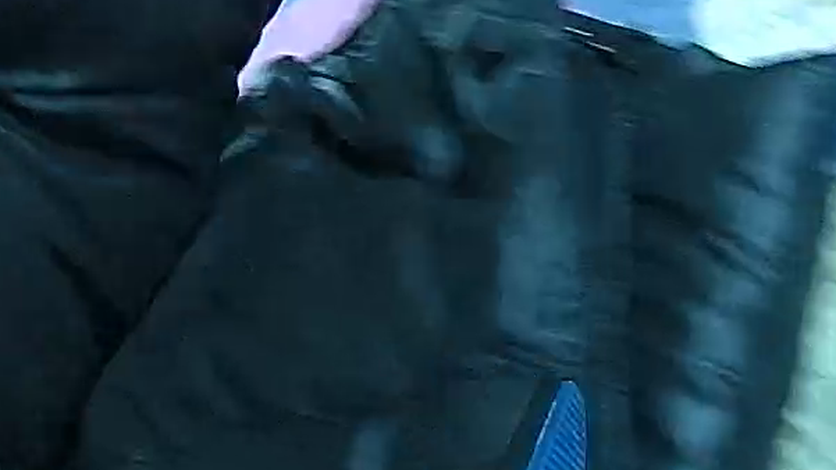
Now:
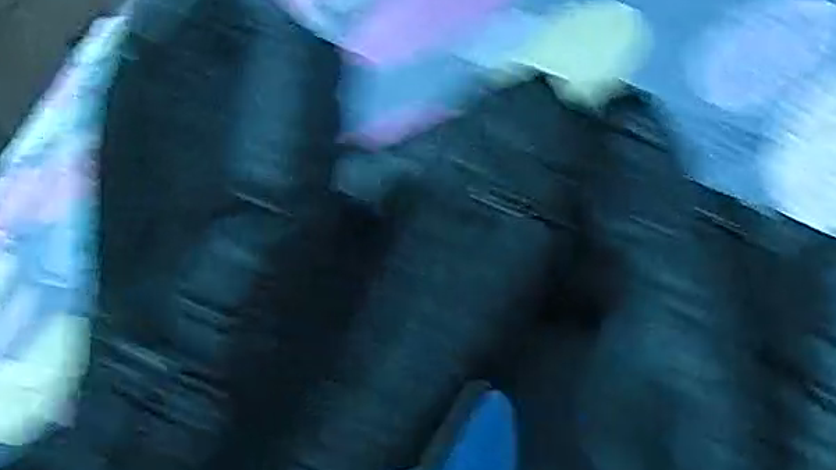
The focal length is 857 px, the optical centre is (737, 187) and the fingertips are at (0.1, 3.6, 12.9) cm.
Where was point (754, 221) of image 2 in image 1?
[660, 55]
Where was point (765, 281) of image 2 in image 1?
[652, 111]
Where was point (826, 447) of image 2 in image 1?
[724, 311]
